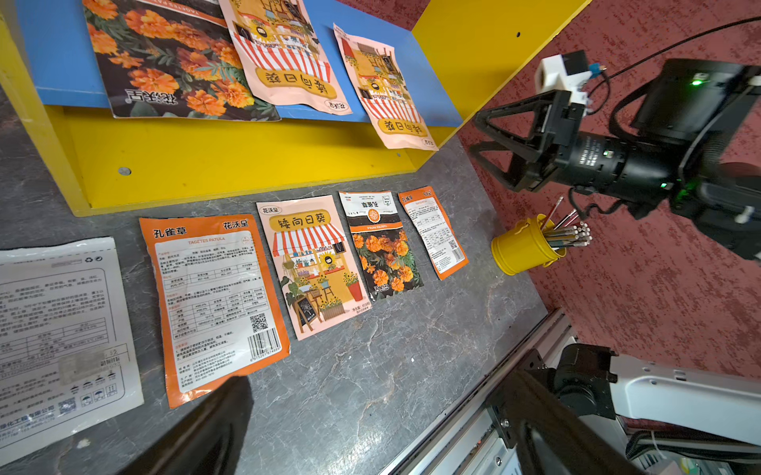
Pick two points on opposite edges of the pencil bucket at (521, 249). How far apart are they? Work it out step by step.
Actual span ≈ 11.2 cm
Opposite edges: (498, 265), (544, 237)
Apparent span = √((544 - 498)² + (265 - 237)²) = 54 px
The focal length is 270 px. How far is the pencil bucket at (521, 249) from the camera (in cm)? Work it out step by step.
Distance = focal length · actual span / apparent span = 270 · 11.2 / 54 = 56.0 cm
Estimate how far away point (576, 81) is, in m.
0.301
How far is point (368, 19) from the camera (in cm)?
42.5
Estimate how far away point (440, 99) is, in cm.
45.9
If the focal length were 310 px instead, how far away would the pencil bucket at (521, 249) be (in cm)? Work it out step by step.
Distance = focal length · actual span / apparent span = 310 · 11.2 / 54 = 64.3 cm
